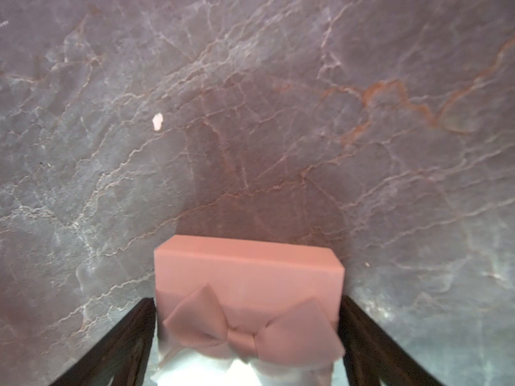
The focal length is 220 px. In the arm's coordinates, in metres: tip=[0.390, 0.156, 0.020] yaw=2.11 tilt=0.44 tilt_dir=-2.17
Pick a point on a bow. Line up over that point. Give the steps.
Bow: pixel (310, 349)
Spot straight below the gripper: (242, 312)
Error right in the picture: about 0.027 m
Error up in the picture: about 0.002 m
Picture right, in the arm's axes = (cos(yaw), sin(yaw)) = (cos(2.11), sin(2.11)) = (-0.513, 0.858)
Picture up, in the arm's axes = (-sin(yaw), cos(yaw)) = (-0.858, -0.513)
Move = error right * picture right + error up * picture up = 0.027 * (-0.513, 0.858) + 0.002 * (-0.858, -0.513) = (-0.016, 0.022) m
Target = tip + move = (0.390, 0.156) + (-0.016, 0.022) = (0.374, 0.178) m
Length of the move = sqrt((-0.016)^2 + 0.022^2) = 0.027 m
Already lined up (within 0.02 m)? 0.027 >= 0.02, so no
